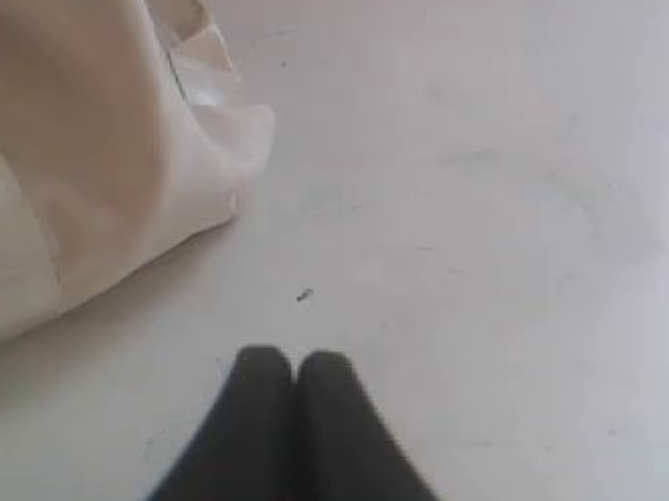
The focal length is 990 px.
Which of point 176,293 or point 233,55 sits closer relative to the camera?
point 176,293

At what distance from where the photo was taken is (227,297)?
0.35 metres

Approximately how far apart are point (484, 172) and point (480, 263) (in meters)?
0.05

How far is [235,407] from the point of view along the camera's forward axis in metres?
0.10

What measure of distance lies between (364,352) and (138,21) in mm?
130

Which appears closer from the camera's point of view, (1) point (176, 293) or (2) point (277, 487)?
(2) point (277, 487)

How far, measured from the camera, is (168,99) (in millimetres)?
317

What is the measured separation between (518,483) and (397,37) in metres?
0.26

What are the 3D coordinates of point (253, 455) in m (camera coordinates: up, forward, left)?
(-0.018, 0.092, 0.007)

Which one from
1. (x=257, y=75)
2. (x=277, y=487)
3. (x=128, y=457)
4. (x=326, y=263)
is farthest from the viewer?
(x=257, y=75)

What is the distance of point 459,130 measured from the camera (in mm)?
429

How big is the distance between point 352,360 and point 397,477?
0.789ft

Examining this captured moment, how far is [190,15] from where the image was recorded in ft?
1.36

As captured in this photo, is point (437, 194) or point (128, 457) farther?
point (437, 194)

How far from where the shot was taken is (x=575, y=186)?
0.40 meters

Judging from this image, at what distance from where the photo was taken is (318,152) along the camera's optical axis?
0.42 m

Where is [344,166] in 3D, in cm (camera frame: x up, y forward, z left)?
(3.5, 40.9, -0.4)

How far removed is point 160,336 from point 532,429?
12.4 cm

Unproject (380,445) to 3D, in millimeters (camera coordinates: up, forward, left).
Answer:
(-18, 95, -4)

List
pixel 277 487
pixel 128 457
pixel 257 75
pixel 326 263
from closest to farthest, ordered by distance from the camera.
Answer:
pixel 277 487
pixel 128 457
pixel 326 263
pixel 257 75

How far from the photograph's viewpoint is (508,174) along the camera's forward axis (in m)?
0.41

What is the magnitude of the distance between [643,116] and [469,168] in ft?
0.29

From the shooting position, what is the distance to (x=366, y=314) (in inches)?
13.67
